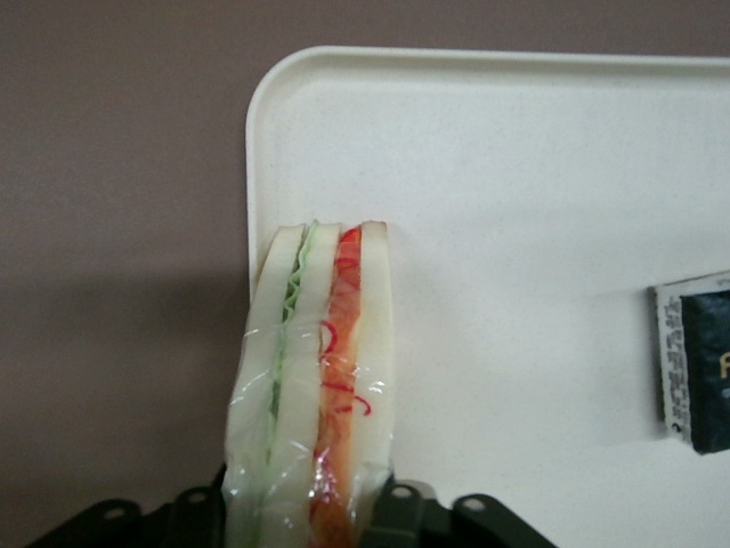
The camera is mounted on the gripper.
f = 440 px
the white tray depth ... 0.204 meters
